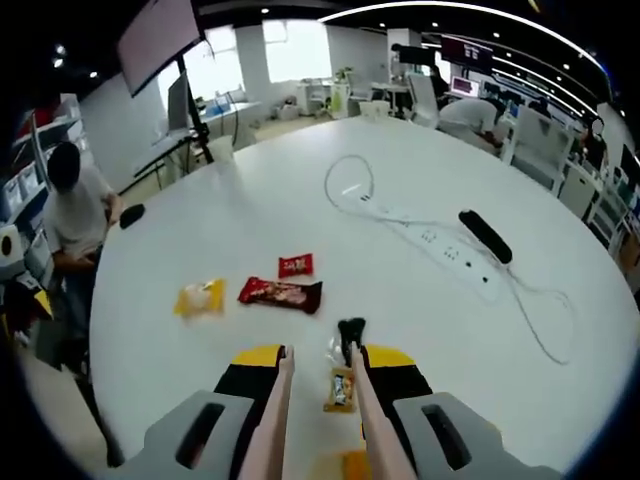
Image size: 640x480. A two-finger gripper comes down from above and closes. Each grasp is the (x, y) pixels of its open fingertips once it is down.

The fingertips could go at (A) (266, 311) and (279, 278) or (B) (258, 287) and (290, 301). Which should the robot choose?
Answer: A

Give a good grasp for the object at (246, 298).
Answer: [[273, 314], [285, 278]]

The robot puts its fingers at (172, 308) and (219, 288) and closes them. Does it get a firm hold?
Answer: No

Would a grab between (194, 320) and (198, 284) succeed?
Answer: Yes

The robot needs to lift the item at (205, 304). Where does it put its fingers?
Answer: [[196, 328], [201, 276]]

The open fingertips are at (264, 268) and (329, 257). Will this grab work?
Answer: Yes

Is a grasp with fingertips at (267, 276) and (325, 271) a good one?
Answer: Yes

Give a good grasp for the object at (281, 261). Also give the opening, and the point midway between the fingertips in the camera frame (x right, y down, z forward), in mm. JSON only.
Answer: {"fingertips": [[266, 263], [328, 265]], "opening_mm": 81, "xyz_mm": [-33, 21, 263]}

